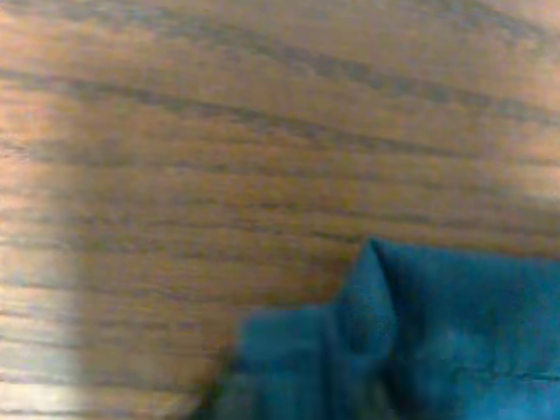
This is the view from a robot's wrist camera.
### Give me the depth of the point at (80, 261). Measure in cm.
9.8 centimeters

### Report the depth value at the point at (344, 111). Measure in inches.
3.8 inches

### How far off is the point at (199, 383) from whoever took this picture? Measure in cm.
10.0 centimeters

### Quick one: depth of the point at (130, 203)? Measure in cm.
9.7 centimeters

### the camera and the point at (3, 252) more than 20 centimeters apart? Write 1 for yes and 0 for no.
0

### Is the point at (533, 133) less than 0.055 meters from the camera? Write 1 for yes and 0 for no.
0

